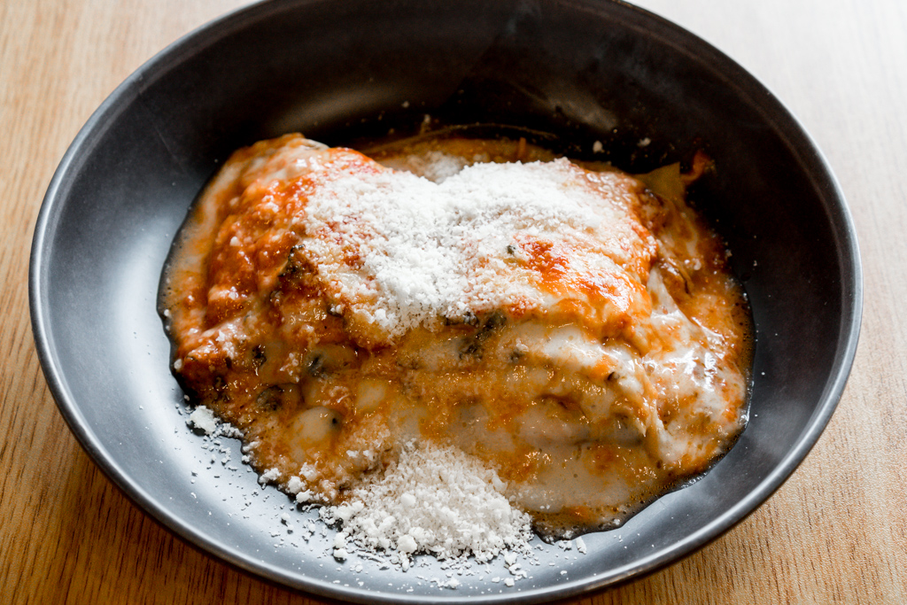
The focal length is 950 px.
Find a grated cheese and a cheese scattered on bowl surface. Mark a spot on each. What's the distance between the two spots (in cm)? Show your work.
Grated cheese: pixel (445, 238), depth ≈ 24.6 cm
Cheese scattered on bowl surface: pixel (431, 508), depth ≈ 23.0 cm
Gap across the image ≈ 6.6 cm
Depth gap = 24.6 − 23.0 = 1.6 cm
Straight-line distance = √(gap across the image² + depth gap²) = √(6.6² + 1.6²) = 6.8 cm
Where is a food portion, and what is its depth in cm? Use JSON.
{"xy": [461, 320], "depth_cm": 23.4}
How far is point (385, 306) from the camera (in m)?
0.237
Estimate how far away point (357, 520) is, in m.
0.231
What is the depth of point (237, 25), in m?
0.275
